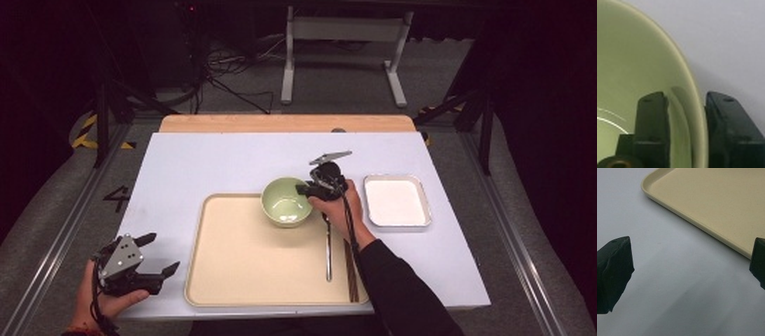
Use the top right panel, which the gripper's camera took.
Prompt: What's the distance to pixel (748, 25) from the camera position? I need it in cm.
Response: 17cm

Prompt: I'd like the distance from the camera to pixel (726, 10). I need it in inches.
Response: 7in

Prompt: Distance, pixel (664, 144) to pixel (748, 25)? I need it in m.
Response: 0.12m

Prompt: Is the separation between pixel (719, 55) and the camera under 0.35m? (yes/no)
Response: yes

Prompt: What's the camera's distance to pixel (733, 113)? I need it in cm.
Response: 9cm

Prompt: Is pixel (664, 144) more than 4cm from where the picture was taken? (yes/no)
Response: yes

